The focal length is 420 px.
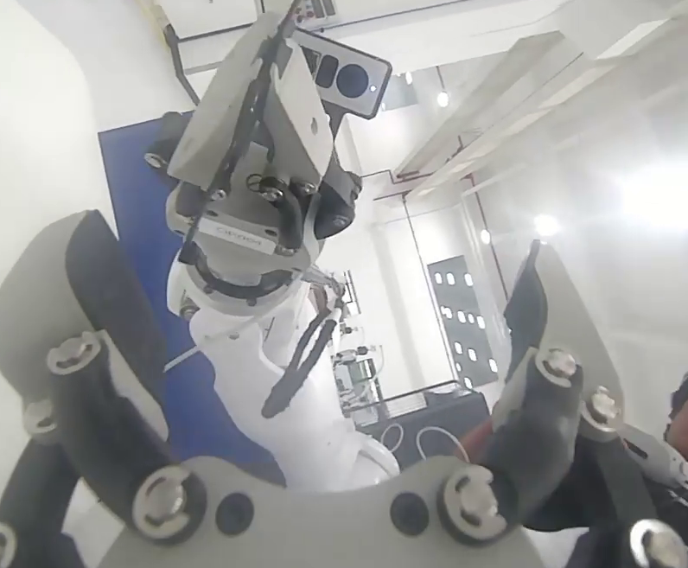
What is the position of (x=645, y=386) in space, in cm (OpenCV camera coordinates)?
(423.6, 143.8, 597.9)

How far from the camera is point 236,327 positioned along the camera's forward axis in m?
0.273

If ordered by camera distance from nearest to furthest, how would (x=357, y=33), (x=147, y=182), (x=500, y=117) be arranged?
1. (x=147, y=182)
2. (x=357, y=33)
3. (x=500, y=117)

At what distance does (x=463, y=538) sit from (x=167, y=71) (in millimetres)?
4791

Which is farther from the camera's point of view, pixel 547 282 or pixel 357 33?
pixel 357 33

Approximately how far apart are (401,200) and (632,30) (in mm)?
4769

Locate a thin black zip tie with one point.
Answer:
[251,105]

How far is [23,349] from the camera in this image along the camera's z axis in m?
0.078

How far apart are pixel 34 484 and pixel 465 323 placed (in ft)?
24.420

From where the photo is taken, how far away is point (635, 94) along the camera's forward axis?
17.466 feet

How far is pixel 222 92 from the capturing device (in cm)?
11.1

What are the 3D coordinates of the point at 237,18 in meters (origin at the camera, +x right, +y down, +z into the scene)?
(-1.161, -2.870, 4.085)

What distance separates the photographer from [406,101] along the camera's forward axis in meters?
7.840

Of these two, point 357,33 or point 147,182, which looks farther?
point 357,33

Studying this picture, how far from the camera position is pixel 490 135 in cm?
701.6

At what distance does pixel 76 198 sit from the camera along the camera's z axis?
517mm

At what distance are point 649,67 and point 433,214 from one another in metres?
4.223

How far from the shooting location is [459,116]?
726.6 cm
